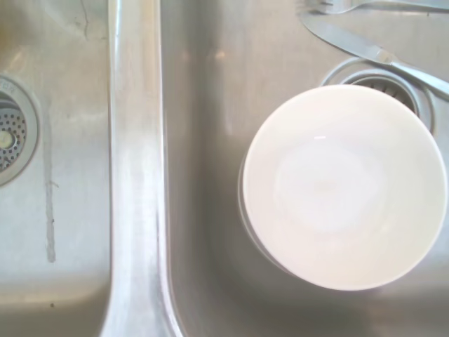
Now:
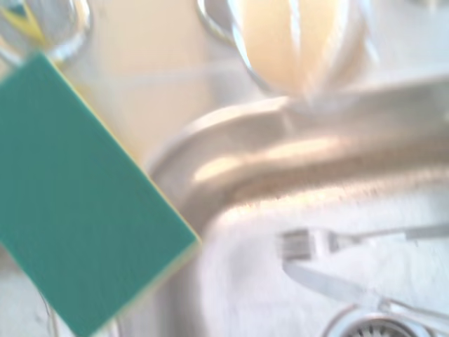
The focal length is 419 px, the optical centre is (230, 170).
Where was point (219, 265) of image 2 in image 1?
[243, 8]
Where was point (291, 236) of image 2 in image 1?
out of view
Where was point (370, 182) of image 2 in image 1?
out of view
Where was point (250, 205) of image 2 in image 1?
out of view
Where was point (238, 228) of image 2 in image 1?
out of view
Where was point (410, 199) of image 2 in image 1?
out of view
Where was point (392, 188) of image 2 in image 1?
out of view
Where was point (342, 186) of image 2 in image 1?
out of view
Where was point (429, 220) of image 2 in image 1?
out of view
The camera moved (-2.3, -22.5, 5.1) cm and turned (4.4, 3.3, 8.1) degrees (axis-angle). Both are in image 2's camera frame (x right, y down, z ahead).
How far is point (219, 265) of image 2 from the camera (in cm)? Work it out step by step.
Same point in image 1: (243, 8)
Lens distortion: small
Corrected for the turn = (243, 8) rotated by (-4.4, -3.3, -8.1) degrees = (199, 45)
Parallax in y = 45 - 265 = -220 px
Pixels from centre = 45 - 170 = -125 px
Depth = (focal length × move down - pixels from centre × move ahead) / parallax = (419 × (-22.5) - (-125) × 5.1) / (-220) = (-9427.5 - (-637.5)) / (-220) = -8790 / (-220) = 40.0 cm
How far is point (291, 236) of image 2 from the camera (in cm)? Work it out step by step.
Same point in image 1: out of view, so can't triangulate
Estimated depth ≈ 40.6 cm
